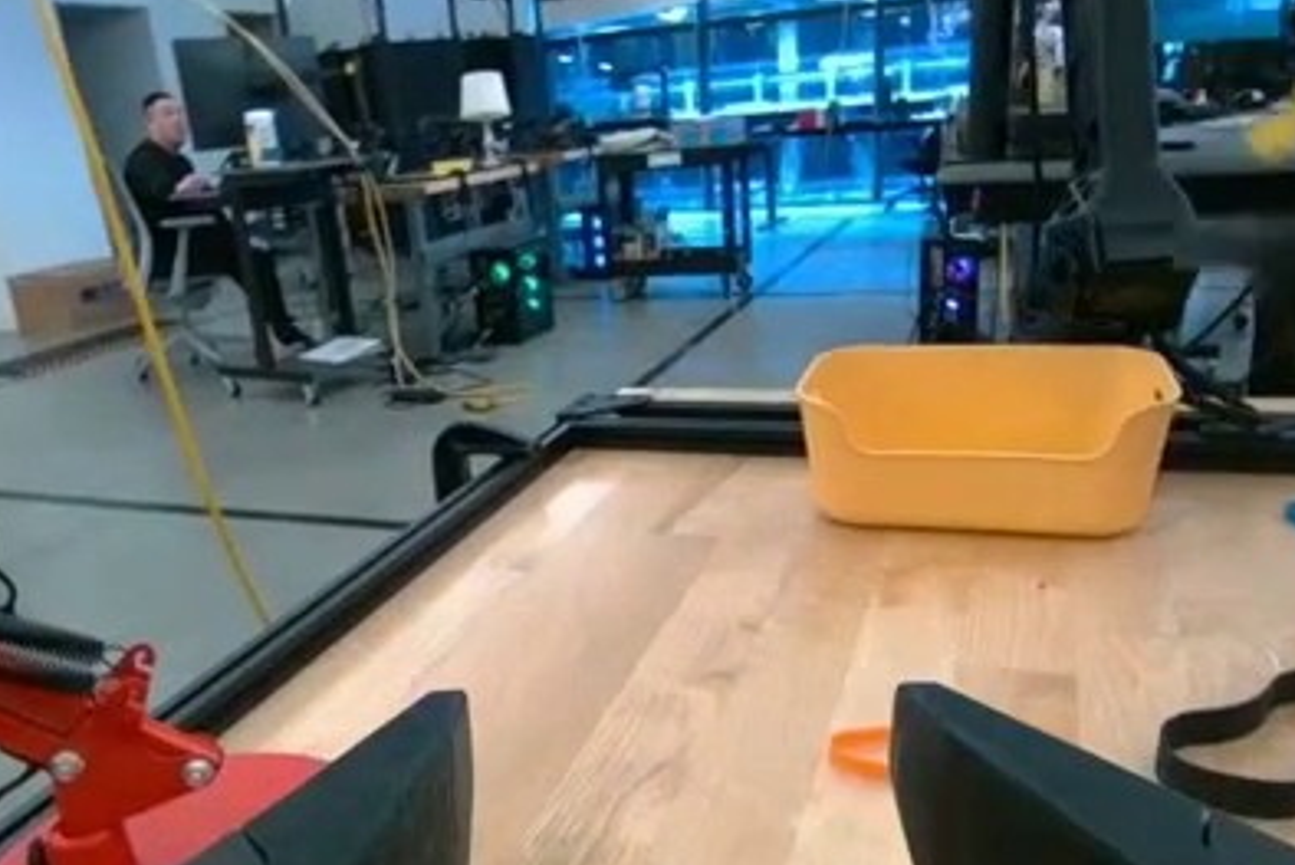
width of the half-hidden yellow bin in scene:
0.185 m.
